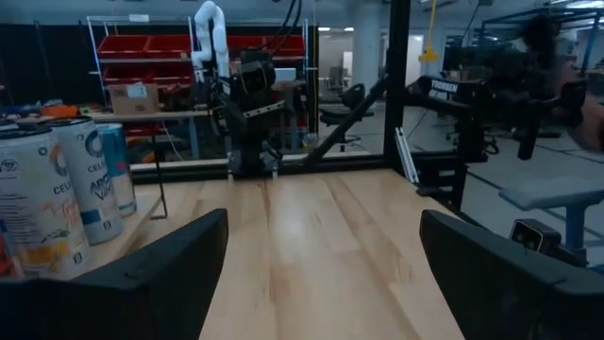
| tool tip to the can @ (76,132) along axis | 0.239 metres |
| left or right the can @ (76,132) | left |
